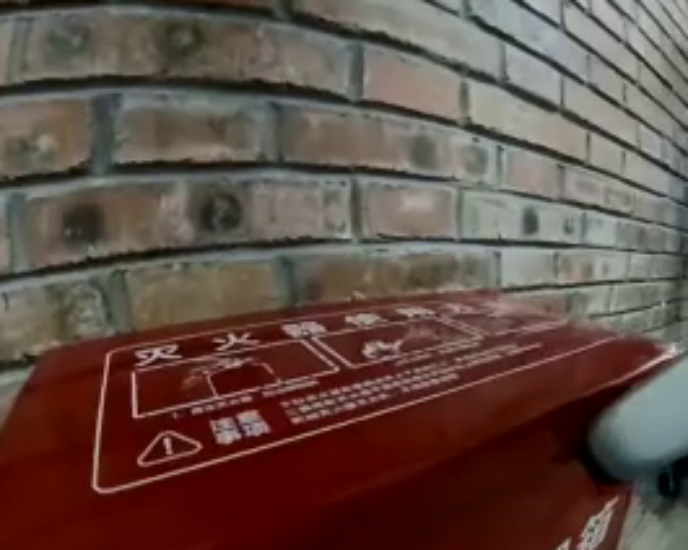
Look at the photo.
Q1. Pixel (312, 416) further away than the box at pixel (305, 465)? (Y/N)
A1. Y

